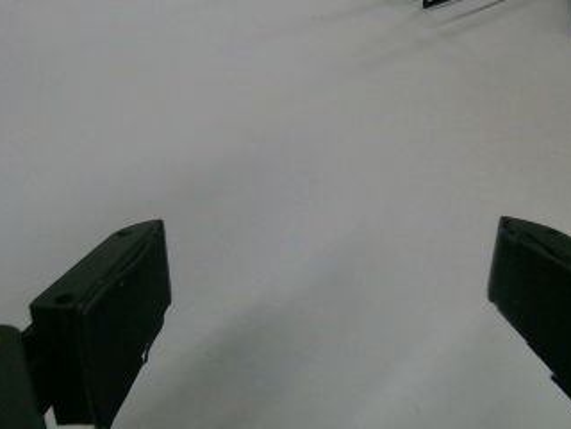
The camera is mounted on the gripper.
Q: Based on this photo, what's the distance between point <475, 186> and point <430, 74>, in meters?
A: About 0.103 meters apart.
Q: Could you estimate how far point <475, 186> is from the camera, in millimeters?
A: Roughly 196 millimeters from the viewpoint.
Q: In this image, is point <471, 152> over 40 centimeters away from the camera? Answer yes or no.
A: no
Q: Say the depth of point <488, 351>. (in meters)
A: That's 0.142 meters.
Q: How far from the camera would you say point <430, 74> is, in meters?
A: It's about 0.260 meters away.
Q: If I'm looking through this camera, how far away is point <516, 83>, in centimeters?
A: 26.6 centimeters, roughly.
